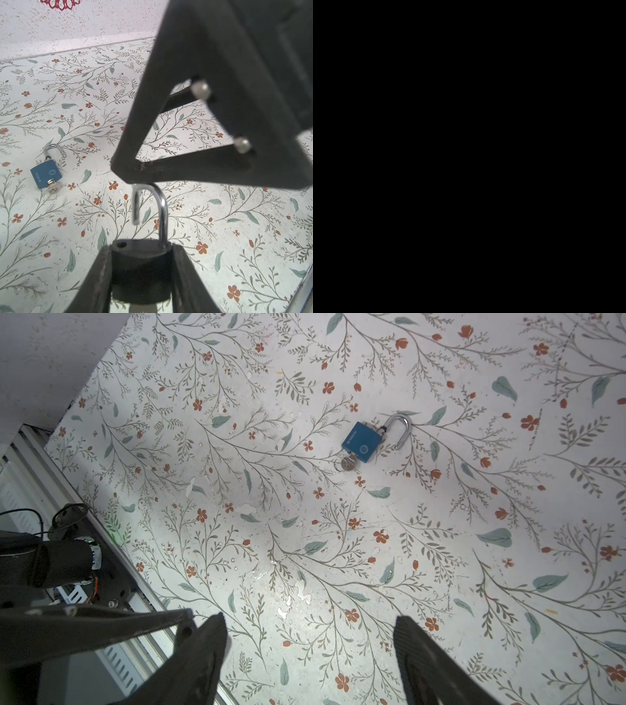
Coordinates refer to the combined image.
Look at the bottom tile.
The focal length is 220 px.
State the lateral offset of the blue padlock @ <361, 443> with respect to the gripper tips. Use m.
Right 0.07 m.
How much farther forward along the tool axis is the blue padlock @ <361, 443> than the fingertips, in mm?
210 mm.
